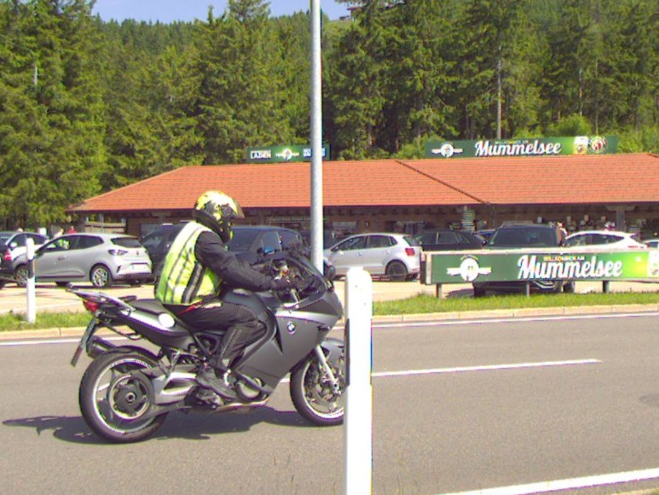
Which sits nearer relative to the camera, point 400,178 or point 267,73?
point 400,178

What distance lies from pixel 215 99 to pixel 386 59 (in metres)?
16.0

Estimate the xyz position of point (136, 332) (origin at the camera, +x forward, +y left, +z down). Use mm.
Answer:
(5319, 1242, 519)

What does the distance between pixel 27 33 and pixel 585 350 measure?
52798 millimetres

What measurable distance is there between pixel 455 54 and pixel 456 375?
2883 inches

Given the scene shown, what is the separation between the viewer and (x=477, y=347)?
31.5 feet

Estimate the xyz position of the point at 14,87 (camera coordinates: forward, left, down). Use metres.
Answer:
(50.49, 19.51, -9.46)

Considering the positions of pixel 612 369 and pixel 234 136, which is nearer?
pixel 612 369

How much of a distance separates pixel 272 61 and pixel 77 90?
22394 mm

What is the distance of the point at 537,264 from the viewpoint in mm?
15098

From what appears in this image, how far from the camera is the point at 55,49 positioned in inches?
2074

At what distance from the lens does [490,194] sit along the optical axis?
151 ft

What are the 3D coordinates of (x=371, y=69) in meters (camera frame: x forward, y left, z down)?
(78.39, -3.77, -15.99)

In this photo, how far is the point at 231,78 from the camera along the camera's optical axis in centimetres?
7135

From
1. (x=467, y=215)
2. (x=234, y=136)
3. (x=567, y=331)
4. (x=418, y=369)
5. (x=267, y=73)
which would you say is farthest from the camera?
(x=234, y=136)

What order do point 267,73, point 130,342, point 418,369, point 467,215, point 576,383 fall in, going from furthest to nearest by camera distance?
point 267,73, point 467,215, point 418,369, point 576,383, point 130,342

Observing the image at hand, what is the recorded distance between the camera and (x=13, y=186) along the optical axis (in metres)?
49.8

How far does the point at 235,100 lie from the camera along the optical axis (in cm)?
7367

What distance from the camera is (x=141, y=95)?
7313cm

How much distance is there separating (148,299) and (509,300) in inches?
365

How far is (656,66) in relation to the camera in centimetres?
7747

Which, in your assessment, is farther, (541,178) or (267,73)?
(267,73)

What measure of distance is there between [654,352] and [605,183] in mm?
38173
